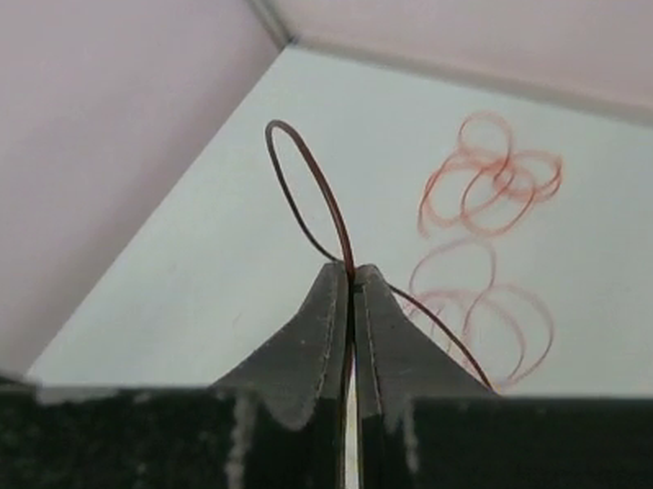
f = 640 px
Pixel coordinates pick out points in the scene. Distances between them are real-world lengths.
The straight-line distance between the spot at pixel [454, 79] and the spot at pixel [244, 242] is 33.4 centimeters.
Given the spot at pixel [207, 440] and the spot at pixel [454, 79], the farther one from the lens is the spot at pixel [454, 79].
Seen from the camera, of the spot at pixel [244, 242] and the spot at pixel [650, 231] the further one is the spot at pixel [244, 242].
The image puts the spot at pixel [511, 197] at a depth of 66.8 centimeters.
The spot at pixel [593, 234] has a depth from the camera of 60.6 centimeters.
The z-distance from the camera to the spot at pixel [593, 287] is 58.2 centimeters.
